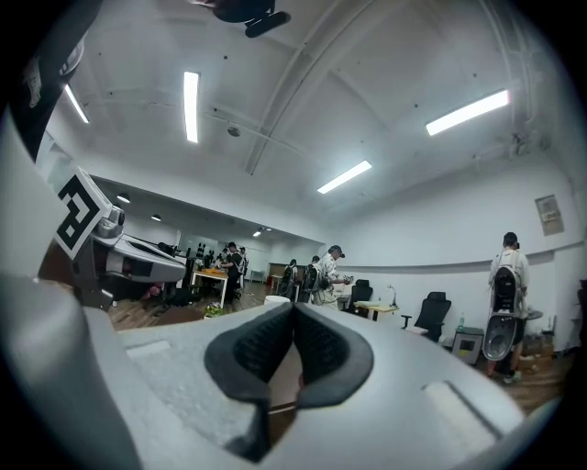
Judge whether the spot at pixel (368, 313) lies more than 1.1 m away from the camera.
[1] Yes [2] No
1
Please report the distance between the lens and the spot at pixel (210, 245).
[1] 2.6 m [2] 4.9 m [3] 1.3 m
2
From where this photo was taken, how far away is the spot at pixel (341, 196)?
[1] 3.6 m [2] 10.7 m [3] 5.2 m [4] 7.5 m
1
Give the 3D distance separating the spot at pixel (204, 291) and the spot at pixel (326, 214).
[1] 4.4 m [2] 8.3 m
1
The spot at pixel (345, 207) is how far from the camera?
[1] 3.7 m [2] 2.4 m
1
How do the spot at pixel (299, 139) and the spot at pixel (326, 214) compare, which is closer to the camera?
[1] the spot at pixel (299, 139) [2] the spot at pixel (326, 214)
1
